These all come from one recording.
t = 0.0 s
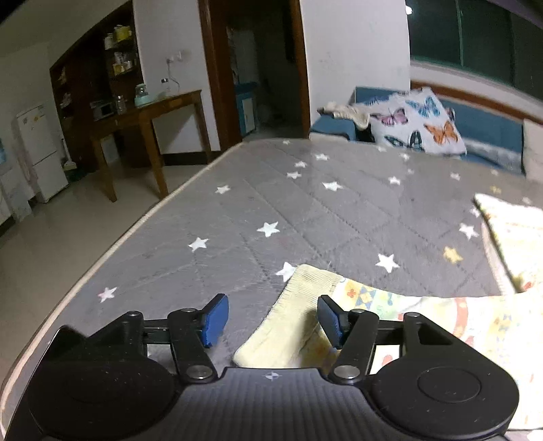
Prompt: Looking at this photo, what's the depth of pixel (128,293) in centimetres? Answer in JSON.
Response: {"estimate_cm": 22}

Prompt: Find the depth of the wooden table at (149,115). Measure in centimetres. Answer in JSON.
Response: {"estimate_cm": 153}

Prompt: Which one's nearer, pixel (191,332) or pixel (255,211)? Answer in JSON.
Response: {"estimate": "pixel (191,332)"}

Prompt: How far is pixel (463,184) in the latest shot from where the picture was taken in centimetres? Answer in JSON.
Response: {"estimate_cm": 33}

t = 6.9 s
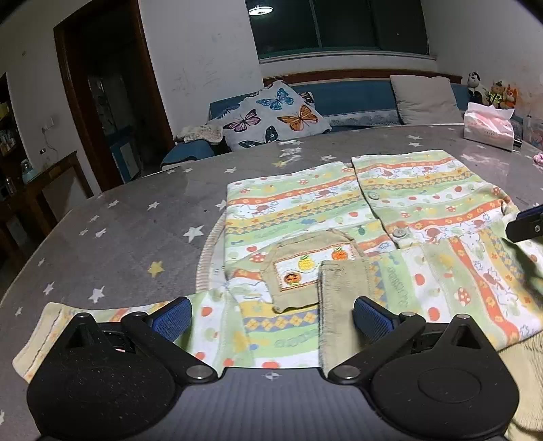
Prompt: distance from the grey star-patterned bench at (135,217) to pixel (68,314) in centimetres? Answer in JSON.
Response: {"estimate_cm": 19}

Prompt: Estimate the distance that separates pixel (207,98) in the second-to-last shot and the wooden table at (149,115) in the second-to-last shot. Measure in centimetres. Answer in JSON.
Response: {"estimate_cm": 67}

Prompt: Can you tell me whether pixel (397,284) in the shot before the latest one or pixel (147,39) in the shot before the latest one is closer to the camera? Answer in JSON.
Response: {"estimate": "pixel (397,284) in the shot before the latest one"}

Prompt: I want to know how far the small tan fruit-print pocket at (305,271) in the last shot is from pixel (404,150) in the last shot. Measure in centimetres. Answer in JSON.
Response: {"estimate_cm": 31}

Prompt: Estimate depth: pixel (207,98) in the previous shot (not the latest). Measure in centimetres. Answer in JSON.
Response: {"estimate_cm": 199}

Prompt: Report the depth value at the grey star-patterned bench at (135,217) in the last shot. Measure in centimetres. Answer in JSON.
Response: {"estimate_cm": 35}

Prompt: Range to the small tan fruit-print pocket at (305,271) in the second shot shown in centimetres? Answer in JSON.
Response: {"estimate_cm": 20}

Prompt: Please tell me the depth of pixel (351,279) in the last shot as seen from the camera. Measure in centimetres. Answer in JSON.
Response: {"estimate_cm": 16}

